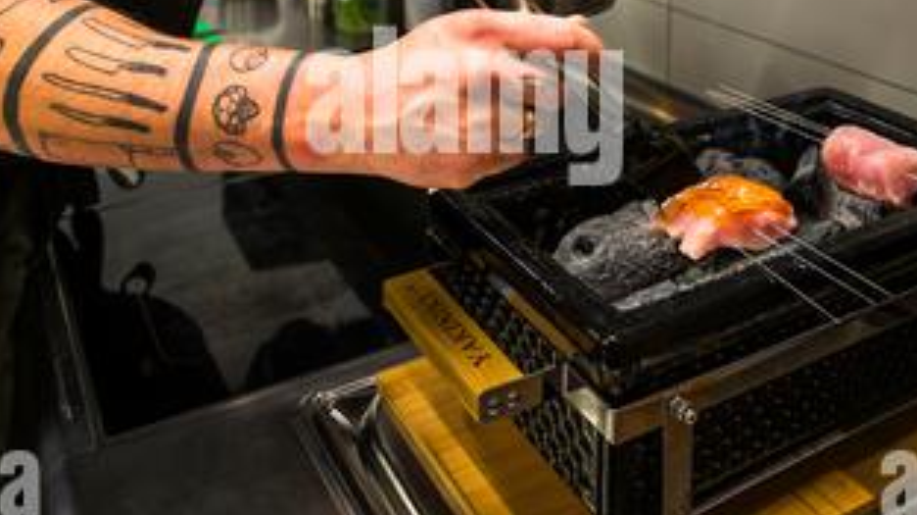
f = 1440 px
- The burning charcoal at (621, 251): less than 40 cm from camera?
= No
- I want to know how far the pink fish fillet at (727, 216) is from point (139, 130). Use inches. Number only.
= 16.5
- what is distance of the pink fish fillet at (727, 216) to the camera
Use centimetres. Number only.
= 103.7
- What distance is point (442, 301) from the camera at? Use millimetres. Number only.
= 1074
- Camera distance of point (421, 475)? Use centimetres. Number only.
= 112.6
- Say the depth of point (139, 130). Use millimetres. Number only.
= 904
